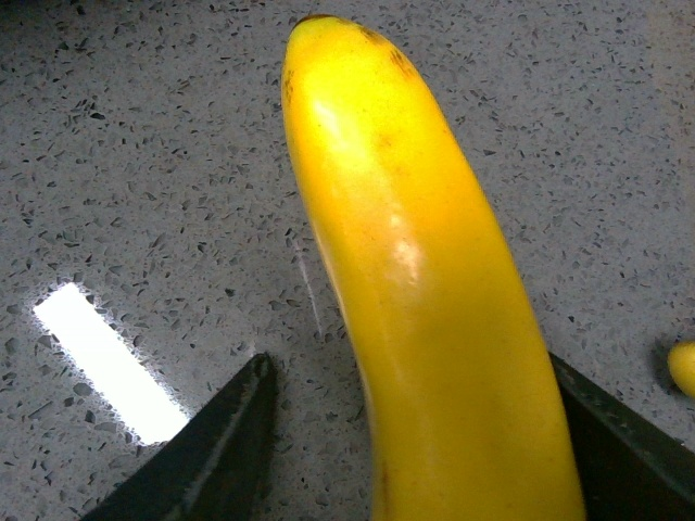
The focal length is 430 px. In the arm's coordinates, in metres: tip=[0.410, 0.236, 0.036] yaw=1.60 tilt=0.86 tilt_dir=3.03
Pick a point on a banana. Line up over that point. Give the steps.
Banana: pixel (402, 217)
Where the gripper would land: (381, 362)
Offset right in the picture: about -0.004 m
Offset up in the picture: about 0.022 m
Picture right, in the arm's axes = (cos(yaw), sin(yaw)) = (cos(1.60), sin(1.60)) = (-0.029, 1.000)
Picture up, in the arm's axes = (-sin(yaw), cos(yaw)) = (-1.000, -0.029)
Move = offset right * picture right + offset up * picture up = -0.004 * (-0.029, 1.000) + 0.022 * (-1.000, -0.029) = (-0.022, -0.005) m
Target = tip + move = (0.410, 0.236) + (-0.022, -0.005) = (0.388, 0.231) m
Length of the move = sqrt((-0.022)^2 + (-0.005)^2) = 0.023 m
Lined up before moving (within 0.02 m)? 0.023 >= 0.02, so no
